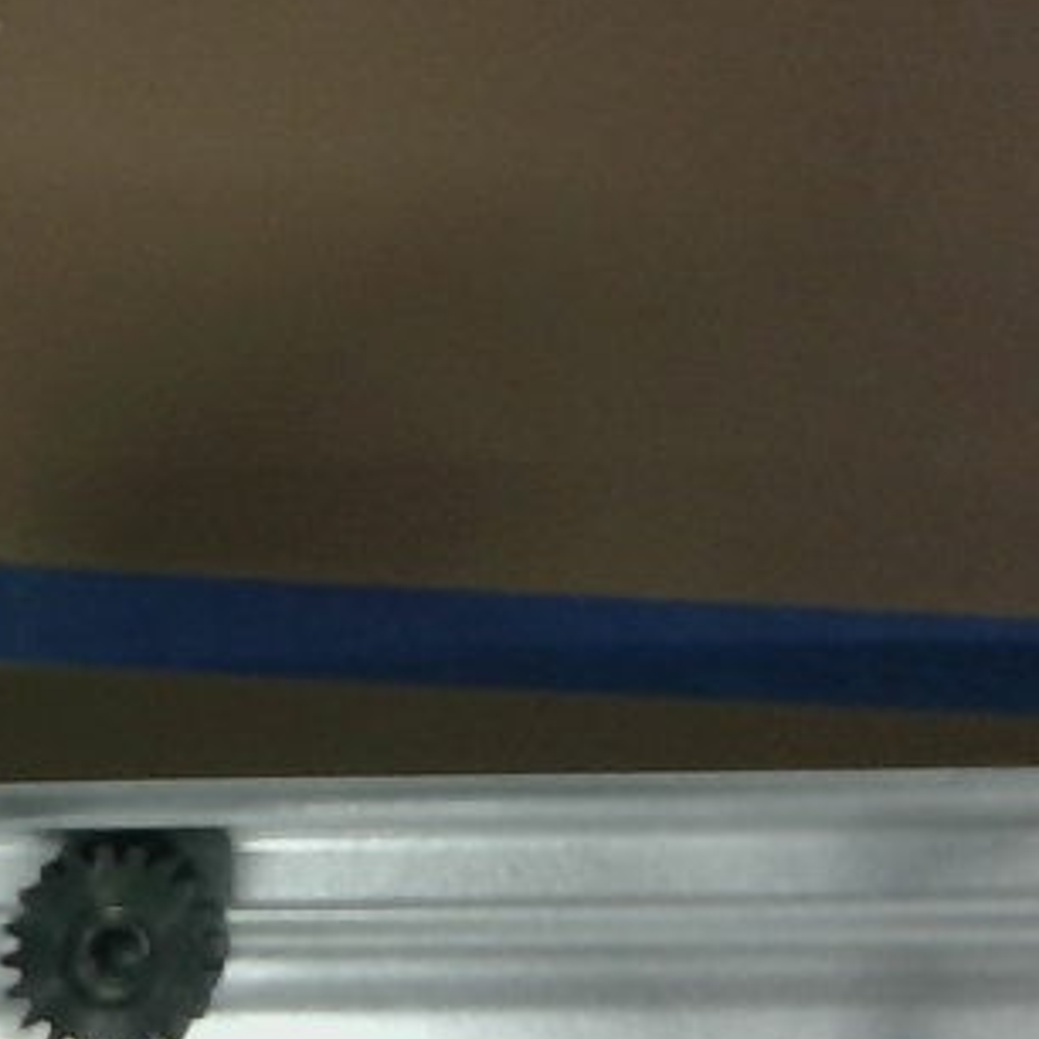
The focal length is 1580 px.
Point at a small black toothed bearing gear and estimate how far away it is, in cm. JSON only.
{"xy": [117, 959], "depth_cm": 15.7}
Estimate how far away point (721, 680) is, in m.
0.163
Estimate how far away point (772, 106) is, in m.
0.160
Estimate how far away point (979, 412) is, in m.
0.161
